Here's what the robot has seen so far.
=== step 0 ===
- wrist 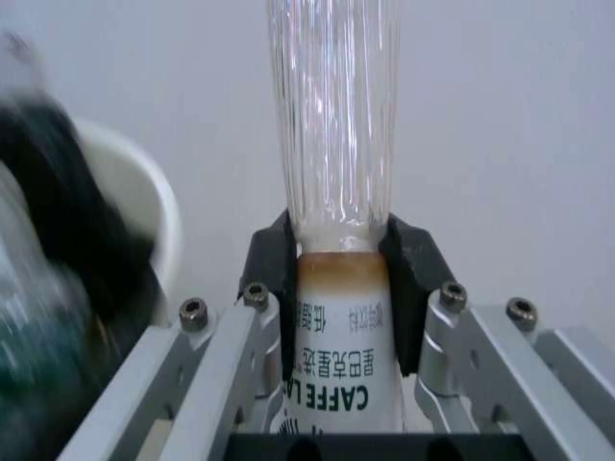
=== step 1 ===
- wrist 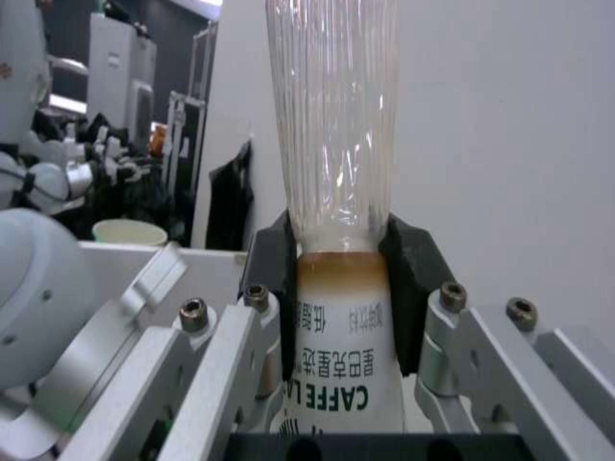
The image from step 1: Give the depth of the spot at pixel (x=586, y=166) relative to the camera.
15.0in.

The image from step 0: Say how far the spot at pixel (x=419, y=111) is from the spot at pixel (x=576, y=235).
7.5in.

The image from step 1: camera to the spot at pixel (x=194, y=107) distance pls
87.3in.

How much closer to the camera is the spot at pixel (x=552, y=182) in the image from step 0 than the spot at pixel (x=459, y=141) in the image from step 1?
7.9in.

